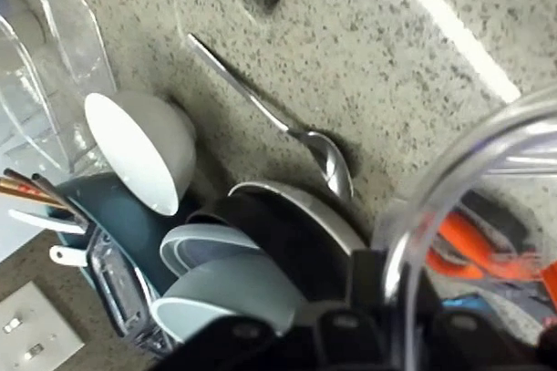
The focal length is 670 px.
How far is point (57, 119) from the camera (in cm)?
69.6
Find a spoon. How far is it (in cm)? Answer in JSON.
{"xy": [320, 145], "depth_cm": 44.8}
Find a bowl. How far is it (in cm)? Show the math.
Pixel: (142, 129)
Edges: (111, 95), (187, 188)
Size in pixels = √((187 - 111)² + (188 - 95)²) = 120 px
True size ≈ 9.8 cm
Distance = focal length × true size / size in pixels = 670 × 9.8 / 120 = 54.7 cm
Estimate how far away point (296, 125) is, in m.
0.470
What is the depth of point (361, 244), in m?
0.467
